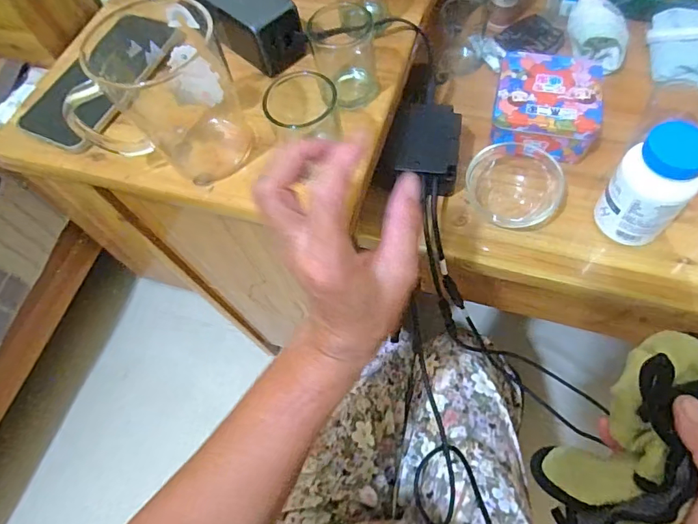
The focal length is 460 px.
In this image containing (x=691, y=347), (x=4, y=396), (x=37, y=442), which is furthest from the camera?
(x=37, y=442)

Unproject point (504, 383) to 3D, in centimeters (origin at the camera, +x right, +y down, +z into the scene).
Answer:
(21.7, 16.7, 63.6)

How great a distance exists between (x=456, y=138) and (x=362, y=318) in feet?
0.793

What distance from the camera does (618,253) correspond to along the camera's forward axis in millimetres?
416

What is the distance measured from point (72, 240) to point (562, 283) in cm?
99.6

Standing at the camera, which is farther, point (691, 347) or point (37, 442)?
point (37, 442)

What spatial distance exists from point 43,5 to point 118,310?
679 mm

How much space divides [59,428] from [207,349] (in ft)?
1.126

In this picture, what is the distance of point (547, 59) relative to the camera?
0.463 meters

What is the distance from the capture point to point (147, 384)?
1.170 m

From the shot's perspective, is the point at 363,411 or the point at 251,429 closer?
the point at 251,429

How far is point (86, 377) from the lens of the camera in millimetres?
1150

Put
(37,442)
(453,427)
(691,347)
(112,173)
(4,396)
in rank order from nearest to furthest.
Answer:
(691,347) < (112,173) < (453,427) < (4,396) < (37,442)

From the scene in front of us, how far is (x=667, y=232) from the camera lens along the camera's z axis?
41.5 cm

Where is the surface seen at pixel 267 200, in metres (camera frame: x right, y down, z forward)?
(-0.044, -0.034, 0.255)

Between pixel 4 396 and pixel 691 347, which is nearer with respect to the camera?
pixel 691 347

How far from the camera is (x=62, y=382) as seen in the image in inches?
44.21

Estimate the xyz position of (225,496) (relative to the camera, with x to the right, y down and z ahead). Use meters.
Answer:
(-0.079, 0.151, 0.310)

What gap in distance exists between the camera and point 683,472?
0.270 metres

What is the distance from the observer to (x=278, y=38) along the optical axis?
0.408 meters

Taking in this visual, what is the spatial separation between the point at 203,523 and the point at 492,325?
2.873 ft

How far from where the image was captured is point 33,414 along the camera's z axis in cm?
108.8

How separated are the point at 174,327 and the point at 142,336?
0.073m
